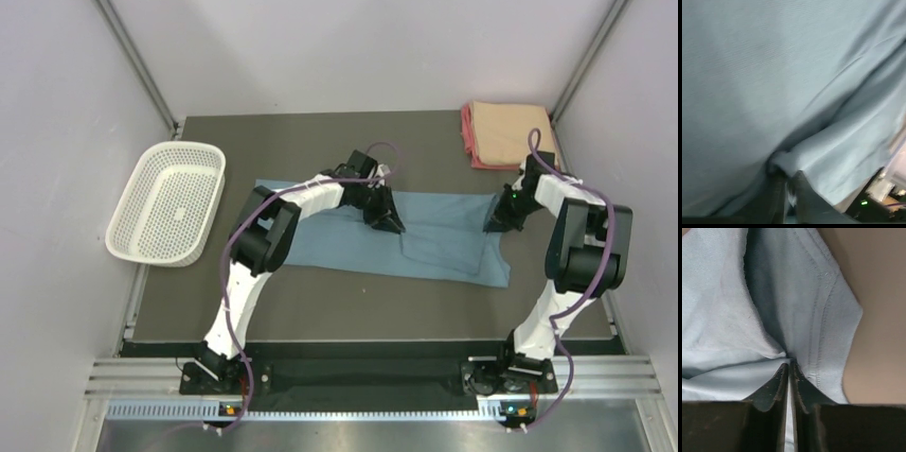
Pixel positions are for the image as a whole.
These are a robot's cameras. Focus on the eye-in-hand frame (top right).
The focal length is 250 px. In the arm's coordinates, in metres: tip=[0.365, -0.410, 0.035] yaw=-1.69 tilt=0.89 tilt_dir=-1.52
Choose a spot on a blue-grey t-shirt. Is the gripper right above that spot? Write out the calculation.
Blue-grey t-shirt: pixel (709, 87)
Going straight down, the gripper lands at: (779, 169)
Error right in the image ≈ -0.034 m
Error up in the image ≈ 0.072 m
Image right, in the arm's axes = (cos(yaw), sin(yaw)) = (cos(-1.69), sin(-1.69)) = (-0.119, -0.993)
Image up, in the arm's axes = (-sin(yaw), cos(yaw)) = (0.993, -0.119)
Move = error right × image right + error up × image up = -0.034 × (-0.119, -0.993) + 0.072 × (0.993, -0.119) = (0.076, 0.025) m
Target = tip + move = (0.365, -0.410) + (0.076, 0.025) = (0.441, -0.385) m
Length of the move = √(0.076² + 0.025²) = 0.080 m
Lined up (within 0.02 m)? 0.080 ≥ 0.02, so no
